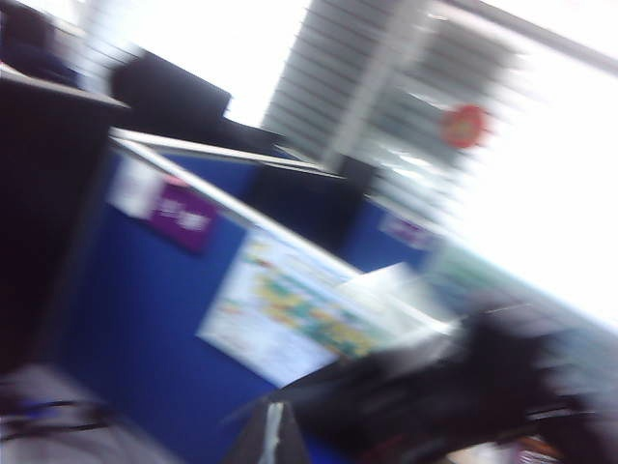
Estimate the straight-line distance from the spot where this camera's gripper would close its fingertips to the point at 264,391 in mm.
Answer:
639

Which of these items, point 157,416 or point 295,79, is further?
point 295,79

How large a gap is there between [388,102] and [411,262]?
2.306ft

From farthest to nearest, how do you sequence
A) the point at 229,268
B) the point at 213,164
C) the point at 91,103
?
the point at 213,164, the point at 229,268, the point at 91,103

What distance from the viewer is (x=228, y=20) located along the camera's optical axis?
2.096 meters

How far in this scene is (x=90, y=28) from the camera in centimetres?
223.5

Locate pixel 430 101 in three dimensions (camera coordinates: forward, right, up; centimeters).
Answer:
(187.3, 48.1, 55.9)

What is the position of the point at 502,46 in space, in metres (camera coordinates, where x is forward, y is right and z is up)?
(1.770, 0.744, 0.748)

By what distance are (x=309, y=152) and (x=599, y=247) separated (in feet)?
4.148

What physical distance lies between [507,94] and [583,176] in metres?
0.439

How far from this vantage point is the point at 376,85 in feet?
6.338

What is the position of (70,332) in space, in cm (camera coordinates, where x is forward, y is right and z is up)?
(78.7, -44.0, -17.7)

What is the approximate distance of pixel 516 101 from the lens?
1771mm

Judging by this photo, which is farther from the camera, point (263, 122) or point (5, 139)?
point (263, 122)

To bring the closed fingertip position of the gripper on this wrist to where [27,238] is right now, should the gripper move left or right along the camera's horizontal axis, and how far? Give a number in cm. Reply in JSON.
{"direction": "left", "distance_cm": 33.8}

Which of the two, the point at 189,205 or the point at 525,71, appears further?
the point at 525,71

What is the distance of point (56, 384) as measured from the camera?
776 millimetres

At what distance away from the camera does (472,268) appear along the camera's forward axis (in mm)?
1869

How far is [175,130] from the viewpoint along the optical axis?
123.2 cm

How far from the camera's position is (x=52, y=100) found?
0.425 metres

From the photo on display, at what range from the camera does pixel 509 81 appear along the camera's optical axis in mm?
1767

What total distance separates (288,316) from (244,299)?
0.246ft

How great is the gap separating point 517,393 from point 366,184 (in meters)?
1.465

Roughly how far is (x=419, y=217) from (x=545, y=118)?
2.031 ft

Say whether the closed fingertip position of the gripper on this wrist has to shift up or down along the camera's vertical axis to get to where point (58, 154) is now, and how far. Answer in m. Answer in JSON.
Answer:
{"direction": "up", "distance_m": 0.123}

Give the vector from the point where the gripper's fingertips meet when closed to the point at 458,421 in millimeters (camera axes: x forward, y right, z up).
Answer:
(200, 103, -88)

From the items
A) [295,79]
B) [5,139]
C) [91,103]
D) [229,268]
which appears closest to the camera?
[5,139]
